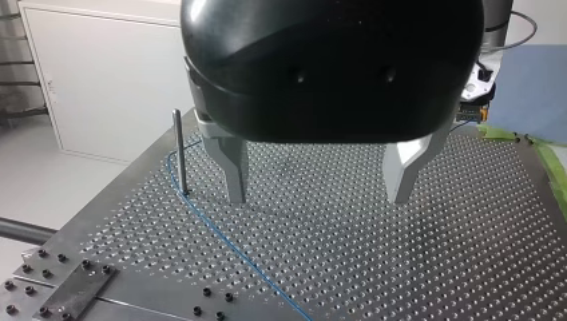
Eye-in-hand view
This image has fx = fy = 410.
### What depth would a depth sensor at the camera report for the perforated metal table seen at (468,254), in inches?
About 24.7 inches

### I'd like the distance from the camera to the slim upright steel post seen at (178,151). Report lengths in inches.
About 26.1 inches

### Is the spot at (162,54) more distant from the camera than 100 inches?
No

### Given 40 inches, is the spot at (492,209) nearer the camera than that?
Yes

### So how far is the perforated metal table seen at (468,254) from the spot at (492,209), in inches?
About 5.9 inches

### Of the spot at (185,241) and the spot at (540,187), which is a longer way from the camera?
The spot at (540,187)

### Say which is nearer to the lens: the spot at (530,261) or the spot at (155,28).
The spot at (530,261)

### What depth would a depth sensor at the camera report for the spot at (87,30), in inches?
About 64.3 inches

